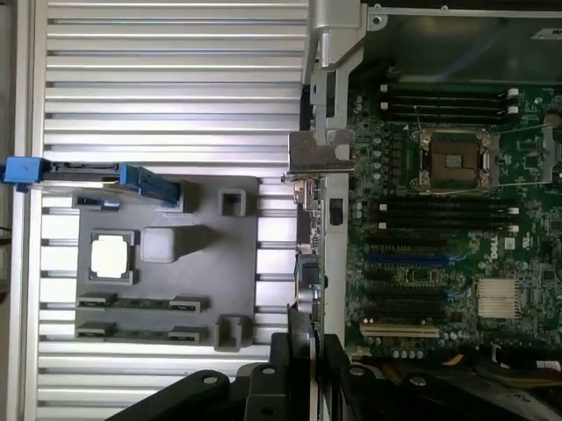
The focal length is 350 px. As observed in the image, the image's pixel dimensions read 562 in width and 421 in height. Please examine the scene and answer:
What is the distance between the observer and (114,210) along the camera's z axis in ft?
1.368

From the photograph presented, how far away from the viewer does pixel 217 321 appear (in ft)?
1.276

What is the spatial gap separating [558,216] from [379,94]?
0.831 ft

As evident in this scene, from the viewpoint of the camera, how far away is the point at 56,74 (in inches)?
17.01

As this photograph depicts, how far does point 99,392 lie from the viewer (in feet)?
1.380

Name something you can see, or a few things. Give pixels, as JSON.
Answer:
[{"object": "card", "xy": [310, 264]}]

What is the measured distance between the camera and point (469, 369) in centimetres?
36.4

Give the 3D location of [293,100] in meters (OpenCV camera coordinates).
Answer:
(0.017, -0.140, 0.424)

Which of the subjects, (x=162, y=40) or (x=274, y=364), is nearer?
(x=274, y=364)

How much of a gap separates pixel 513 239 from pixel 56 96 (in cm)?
58.4

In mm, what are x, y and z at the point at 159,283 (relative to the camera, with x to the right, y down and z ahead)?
(-145, 83, 415)

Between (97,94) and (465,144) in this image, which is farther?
(97,94)

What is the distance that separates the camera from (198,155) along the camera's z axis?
0.425 m

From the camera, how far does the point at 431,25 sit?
11.01 inches

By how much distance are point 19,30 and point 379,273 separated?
0.541 m

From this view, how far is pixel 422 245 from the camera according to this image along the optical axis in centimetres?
40.2

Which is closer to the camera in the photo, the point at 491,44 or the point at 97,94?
the point at 491,44

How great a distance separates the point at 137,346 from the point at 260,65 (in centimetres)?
37.7
